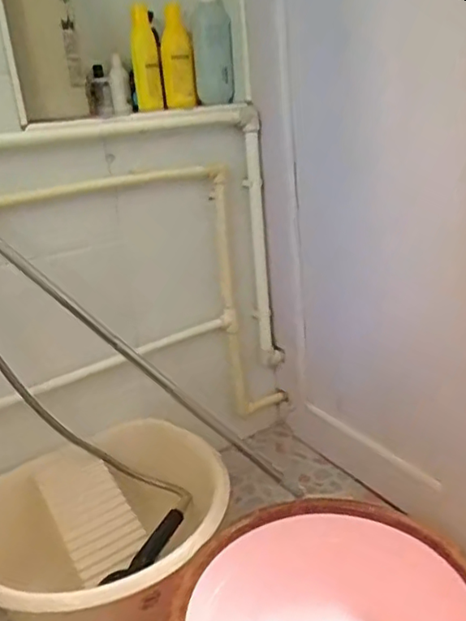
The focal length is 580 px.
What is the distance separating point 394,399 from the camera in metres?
1.375

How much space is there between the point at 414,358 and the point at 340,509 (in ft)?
1.705

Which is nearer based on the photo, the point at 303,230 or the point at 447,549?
the point at 447,549

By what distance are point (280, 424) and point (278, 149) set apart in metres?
0.623

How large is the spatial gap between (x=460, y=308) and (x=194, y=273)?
0.554m

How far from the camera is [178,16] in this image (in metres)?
1.074

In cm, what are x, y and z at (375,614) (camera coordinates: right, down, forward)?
(20.9, 44.6, 84.7)

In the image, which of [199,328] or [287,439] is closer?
[199,328]

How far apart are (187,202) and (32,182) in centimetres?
27.2

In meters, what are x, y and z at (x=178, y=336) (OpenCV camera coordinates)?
(-0.112, 0.053, 1.182)

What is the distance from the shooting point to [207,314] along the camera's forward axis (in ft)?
3.873

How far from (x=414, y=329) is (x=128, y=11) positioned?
0.846 m

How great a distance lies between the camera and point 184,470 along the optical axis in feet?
3.557

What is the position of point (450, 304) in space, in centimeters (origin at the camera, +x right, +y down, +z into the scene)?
(44.5, -1.2, 118.4)

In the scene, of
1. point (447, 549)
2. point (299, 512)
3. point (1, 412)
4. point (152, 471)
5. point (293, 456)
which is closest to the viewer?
point (447, 549)

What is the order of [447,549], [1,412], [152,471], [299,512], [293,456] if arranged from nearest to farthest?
[447,549] < [299,512] < [1,412] < [152,471] < [293,456]

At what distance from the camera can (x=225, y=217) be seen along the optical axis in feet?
3.745

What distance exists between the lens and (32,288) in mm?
884

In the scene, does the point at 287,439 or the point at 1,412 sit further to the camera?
the point at 287,439

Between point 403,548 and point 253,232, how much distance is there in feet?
2.121

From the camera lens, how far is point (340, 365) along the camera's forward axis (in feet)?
4.520

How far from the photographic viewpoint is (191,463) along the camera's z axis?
3.537 ft

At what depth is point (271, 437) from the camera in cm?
135.0
